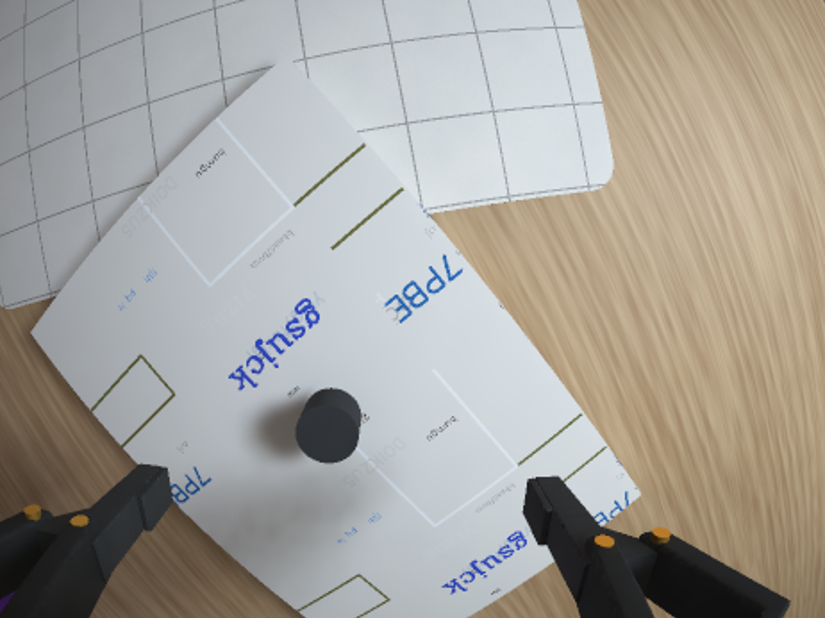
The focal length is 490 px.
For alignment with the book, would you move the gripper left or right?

Left

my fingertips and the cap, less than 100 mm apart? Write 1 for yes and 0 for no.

1

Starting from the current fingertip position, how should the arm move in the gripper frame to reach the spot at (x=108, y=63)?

Left: 107 mm, up: 151 mm, forward: 65 mm

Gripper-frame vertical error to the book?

Up: 43 mm

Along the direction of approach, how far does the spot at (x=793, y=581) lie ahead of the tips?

66 mm

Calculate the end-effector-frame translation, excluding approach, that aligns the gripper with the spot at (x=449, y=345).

Right: 36 mm, up: 30 mm

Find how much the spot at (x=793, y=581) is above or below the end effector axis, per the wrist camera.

Down: 148 mm

